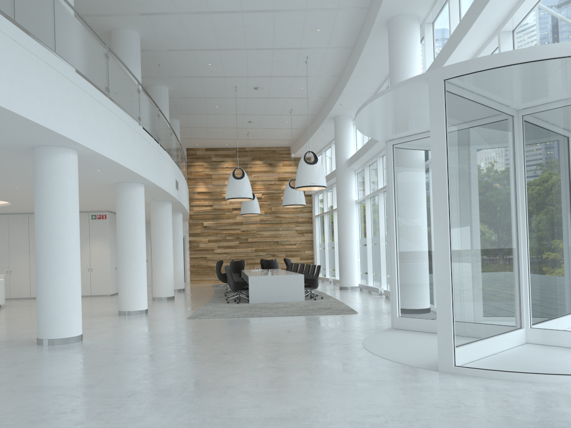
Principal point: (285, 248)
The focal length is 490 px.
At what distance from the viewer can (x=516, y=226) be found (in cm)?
477

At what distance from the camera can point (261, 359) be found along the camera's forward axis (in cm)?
610

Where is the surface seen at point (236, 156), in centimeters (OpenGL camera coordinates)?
(-242, 454, -2454)

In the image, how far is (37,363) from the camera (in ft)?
20.6

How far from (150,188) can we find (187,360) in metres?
7.47

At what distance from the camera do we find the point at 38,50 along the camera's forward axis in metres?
6.52

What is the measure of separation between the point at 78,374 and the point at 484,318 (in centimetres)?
444

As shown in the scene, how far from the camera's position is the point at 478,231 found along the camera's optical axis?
4.95 metres

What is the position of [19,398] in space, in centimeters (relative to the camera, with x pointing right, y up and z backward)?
(-252, -143, -468)

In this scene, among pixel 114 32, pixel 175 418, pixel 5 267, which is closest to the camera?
pixel 175 418

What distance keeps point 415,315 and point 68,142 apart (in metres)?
6.02

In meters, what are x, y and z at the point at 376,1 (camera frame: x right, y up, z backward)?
(1.88, 5.12, -10.24)

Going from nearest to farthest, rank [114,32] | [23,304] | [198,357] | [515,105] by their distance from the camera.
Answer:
[515,105] → [198,357] → [114,32] → [23,304]

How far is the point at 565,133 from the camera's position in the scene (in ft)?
15.2

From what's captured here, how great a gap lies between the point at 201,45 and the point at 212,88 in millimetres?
3281

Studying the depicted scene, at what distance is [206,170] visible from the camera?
960 inches

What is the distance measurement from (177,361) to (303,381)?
1.89 m

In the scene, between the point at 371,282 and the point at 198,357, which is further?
the point at 371,282

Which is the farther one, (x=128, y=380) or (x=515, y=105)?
(x=128, y=380)

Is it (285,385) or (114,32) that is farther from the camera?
(114,32)

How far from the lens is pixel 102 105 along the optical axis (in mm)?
8547

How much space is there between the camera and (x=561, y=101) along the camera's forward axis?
4637 millimetres

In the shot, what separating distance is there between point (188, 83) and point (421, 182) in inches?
393
